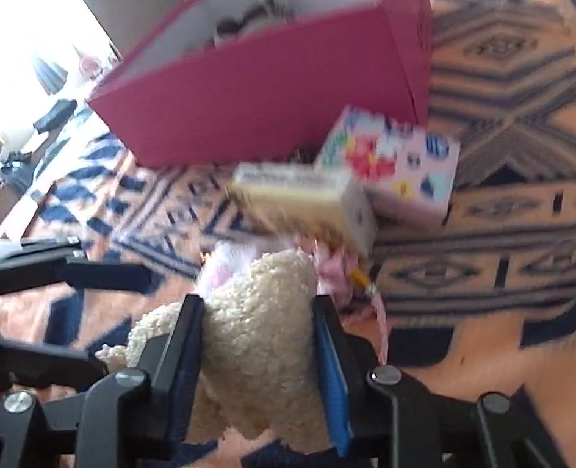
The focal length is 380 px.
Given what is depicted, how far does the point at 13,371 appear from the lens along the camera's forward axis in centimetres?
11.1

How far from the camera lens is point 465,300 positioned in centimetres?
16.5

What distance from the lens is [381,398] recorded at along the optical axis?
0.075 meters

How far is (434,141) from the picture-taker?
0.640 ft

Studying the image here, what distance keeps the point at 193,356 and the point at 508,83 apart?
0.896 feet

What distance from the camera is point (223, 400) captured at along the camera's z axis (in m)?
0.111

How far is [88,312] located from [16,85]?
2.584 m

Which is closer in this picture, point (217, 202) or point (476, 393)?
point (476, 393)

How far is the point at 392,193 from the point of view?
0.605 feet

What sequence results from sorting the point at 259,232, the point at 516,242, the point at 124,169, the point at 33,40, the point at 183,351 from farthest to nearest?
the point at 33,40, the point at 124,169, the point at 259,232, the point at 516,242, the point at 183,351

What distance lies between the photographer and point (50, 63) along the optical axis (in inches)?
82.06

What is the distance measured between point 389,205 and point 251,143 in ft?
0.444

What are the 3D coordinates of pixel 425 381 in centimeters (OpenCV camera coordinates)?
(6.2, 6.6, 15.1)

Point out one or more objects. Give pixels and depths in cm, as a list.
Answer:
- patterned blanket (575, 256): 14.7 cm
- cream fleecy soft toy (263, 346): 10.5 cm

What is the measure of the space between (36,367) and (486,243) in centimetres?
21.5

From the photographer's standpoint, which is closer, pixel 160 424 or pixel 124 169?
pixel 160 424

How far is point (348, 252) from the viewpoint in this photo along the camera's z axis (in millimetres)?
199

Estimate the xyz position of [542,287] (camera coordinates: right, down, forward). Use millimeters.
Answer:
(122, 27, 149)
